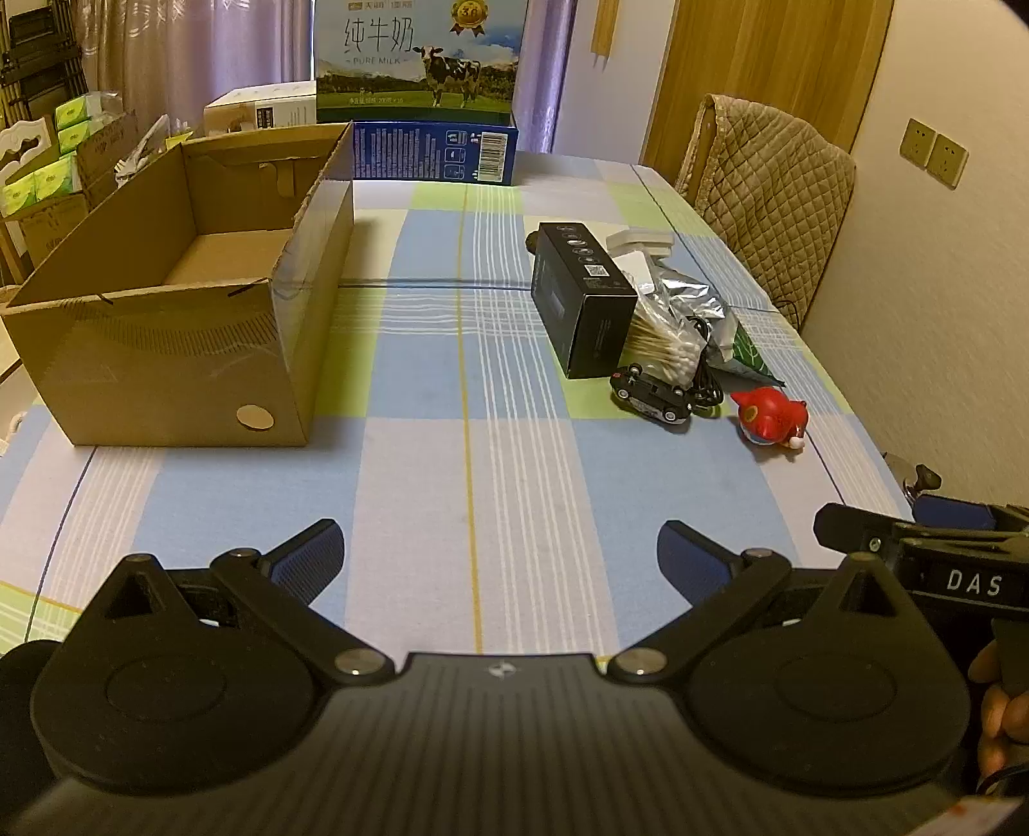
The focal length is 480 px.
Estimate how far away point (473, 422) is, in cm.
33.8
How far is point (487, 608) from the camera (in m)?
0.244
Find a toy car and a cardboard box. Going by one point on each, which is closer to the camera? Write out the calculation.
Toy car: pixel (655, 399), depth ≈ 34.7 cm
Cardboard box: pixel (177, 320), depth ≈ 21.2 cm
Depths: 21.2 < 34.7
Closer: cardboard box
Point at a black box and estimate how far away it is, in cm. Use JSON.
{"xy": [584, 300], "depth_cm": 32.9}
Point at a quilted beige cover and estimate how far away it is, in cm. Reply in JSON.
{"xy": [773, 195], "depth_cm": 79.2}
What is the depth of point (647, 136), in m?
0.776
